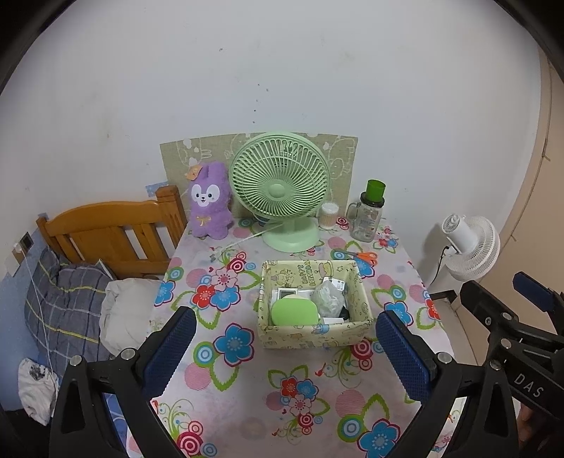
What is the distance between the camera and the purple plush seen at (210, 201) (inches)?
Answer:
22.8 in.
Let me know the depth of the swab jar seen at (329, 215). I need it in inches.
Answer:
Approximately 25.5 in.
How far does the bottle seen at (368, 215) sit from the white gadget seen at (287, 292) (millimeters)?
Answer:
Best guess: 319 mm.
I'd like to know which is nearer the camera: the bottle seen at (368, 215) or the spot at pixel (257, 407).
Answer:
That would be the spot at pixel (257, 407).
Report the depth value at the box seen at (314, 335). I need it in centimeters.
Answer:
Approximately 34.1 cm.
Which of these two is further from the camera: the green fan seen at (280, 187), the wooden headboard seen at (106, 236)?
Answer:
the wooden headboard
